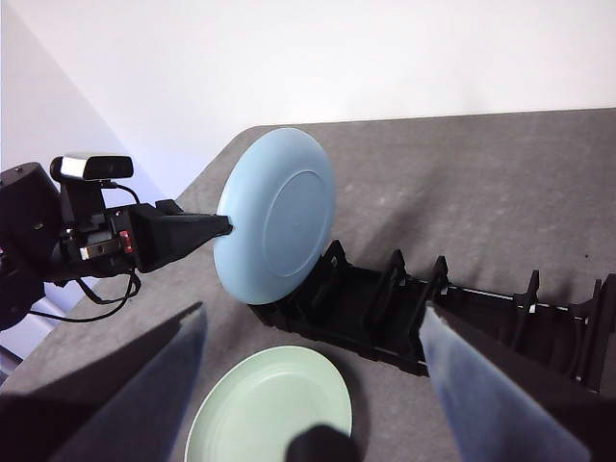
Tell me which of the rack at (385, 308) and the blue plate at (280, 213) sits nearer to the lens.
the blue plate
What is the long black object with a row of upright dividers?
A black rack
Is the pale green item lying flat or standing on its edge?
Lying flat
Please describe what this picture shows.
A black robotic gripper on the left holds a light blue plate upright at a black rack, while a pale green plate lies on the grey surface nearby.
